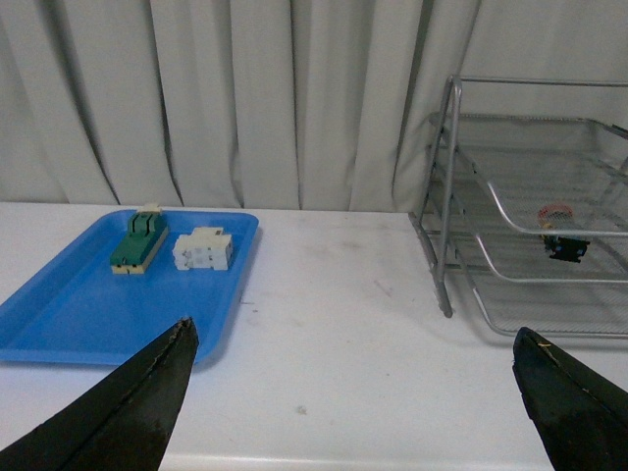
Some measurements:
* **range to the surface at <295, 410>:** 37.4 cm
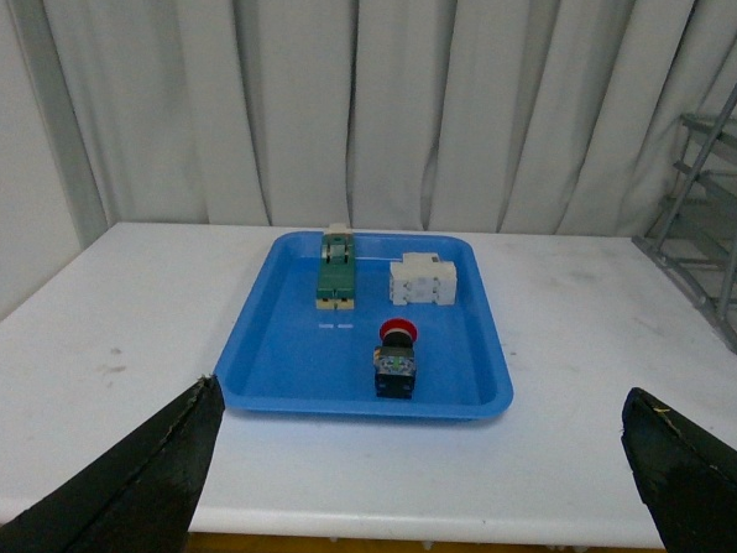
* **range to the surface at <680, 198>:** 62.8 cm
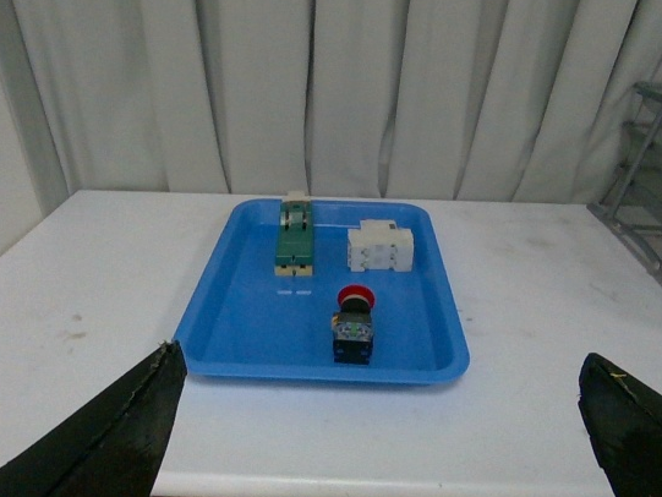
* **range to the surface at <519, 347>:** 48.3 cm
